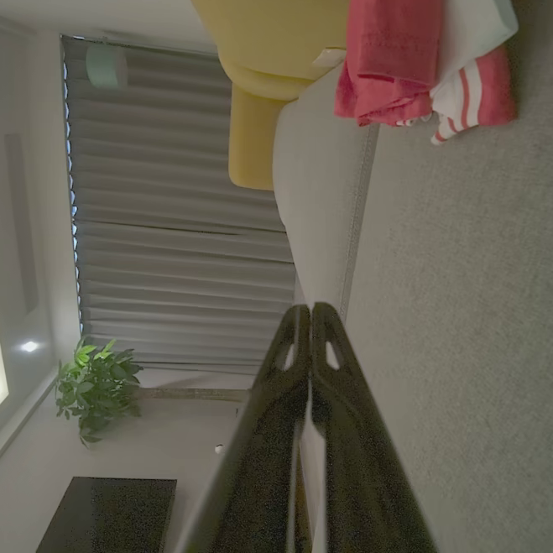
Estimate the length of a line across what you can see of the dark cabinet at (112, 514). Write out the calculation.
Real span ~ 71.6 cm
Edge pixels: (54, 514), (170, 514)
Span in the image = 170 - 54 = 116 px
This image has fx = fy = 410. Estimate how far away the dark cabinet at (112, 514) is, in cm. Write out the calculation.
Depth = focal length * real span / span in the image = 410 * 71.6 / 116 = 253.1 cm
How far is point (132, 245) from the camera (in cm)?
390.8
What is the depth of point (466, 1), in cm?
16.8
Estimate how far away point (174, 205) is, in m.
3.82
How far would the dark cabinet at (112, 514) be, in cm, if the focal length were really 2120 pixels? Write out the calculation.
Depth = focal length * real span / span in the image = 2120 * 71.6 / 116 = 1308.6 cm
